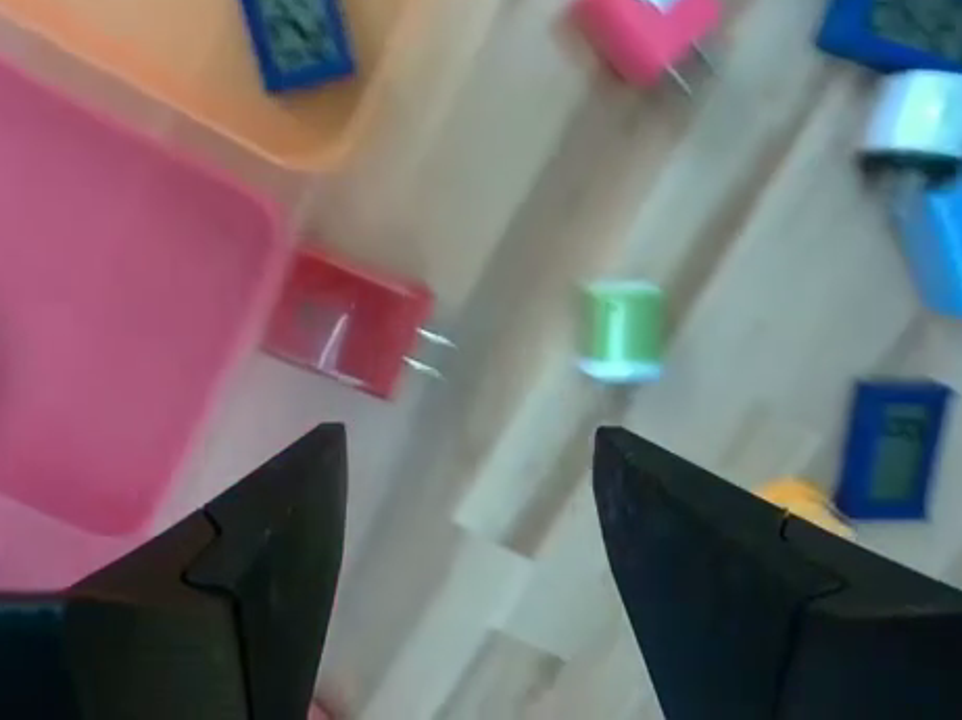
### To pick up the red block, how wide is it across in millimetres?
approx. 54 mm

